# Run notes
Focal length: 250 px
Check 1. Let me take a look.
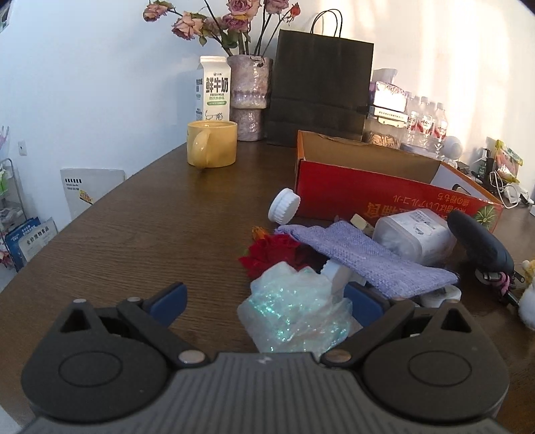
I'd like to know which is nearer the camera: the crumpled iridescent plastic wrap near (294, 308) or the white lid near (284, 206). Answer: The crumpled iridescent plastic wrap is closest.
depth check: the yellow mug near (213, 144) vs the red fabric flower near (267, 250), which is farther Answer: It's the yellow mug.
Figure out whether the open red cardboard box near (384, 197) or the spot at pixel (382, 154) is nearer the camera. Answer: Pretty sure it's the open red cardboard box near (384, 197).
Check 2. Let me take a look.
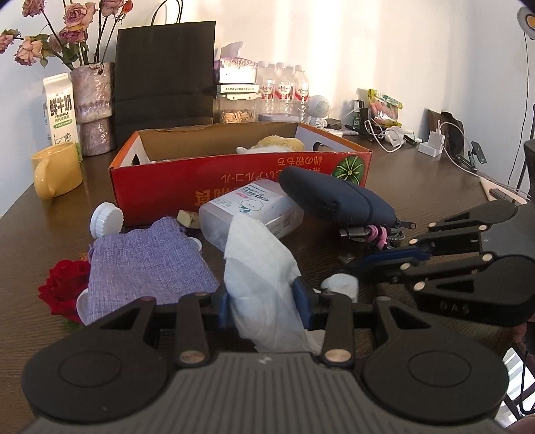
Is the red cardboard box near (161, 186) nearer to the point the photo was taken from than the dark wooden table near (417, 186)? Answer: yes
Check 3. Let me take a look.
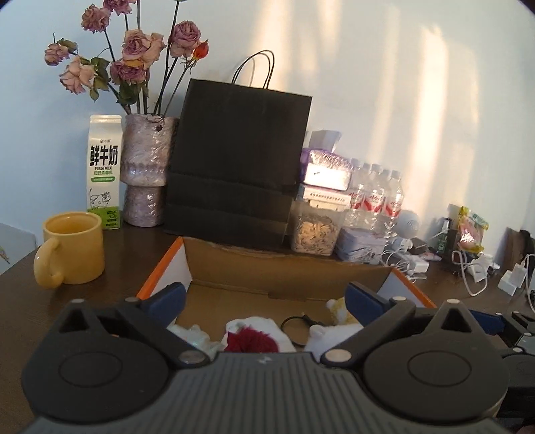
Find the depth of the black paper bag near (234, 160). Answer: I'd estimate 0.477 meters.
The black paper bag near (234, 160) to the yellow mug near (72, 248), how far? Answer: About 0.333 meters apart.
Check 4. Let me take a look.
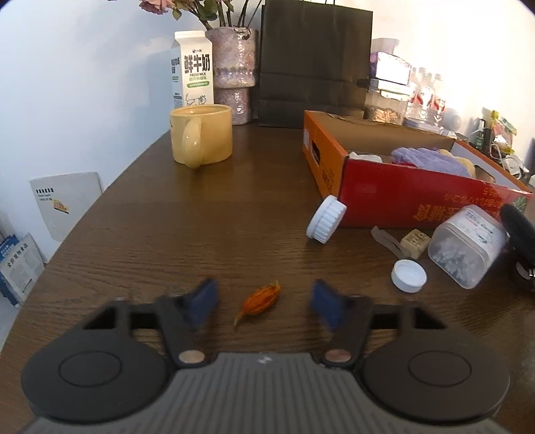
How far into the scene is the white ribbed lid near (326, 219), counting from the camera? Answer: 0.193 meters, roughly.
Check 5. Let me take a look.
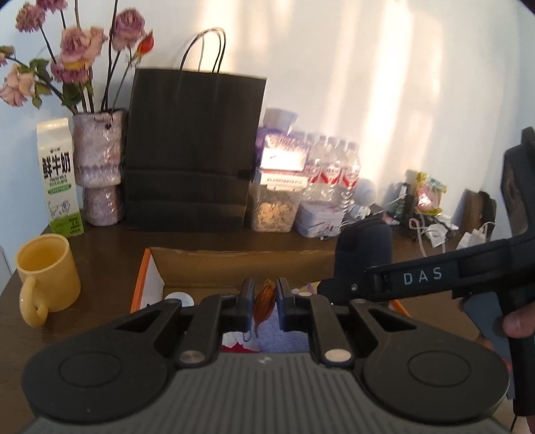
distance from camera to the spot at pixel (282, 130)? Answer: Estimated at 0.473 meters.
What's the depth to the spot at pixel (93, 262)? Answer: It's about 0.357 meters away.
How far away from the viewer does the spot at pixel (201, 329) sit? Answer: 0.071 meters.
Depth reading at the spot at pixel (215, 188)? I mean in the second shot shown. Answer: 0.263 meters from the camera.
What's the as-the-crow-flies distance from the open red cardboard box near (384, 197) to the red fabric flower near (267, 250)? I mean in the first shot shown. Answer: 0.169 meters
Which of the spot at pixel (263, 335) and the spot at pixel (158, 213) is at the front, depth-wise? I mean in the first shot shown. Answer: The closer one is the spot at pixel (263, 335).
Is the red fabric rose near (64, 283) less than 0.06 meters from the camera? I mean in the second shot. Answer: no
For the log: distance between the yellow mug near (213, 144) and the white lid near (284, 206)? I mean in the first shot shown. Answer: 0.225 meters or so.
